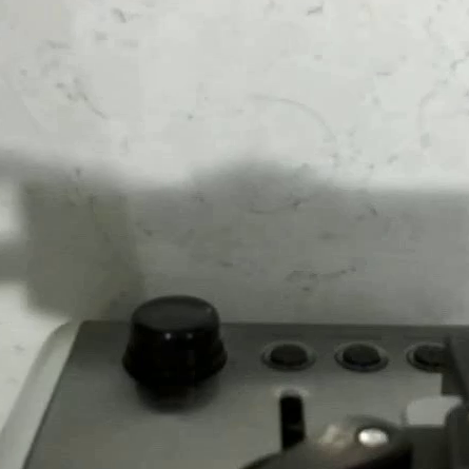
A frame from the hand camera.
Not the length, the width: how wide is the black knob (m)?

0.027 m

Can you estimate how far the toaster @ x=109, y=467 is from the black knob @ x=172, y=340 (m)?

0.040 m

Depth to the black knob, please. Give it in m.

0.212 m

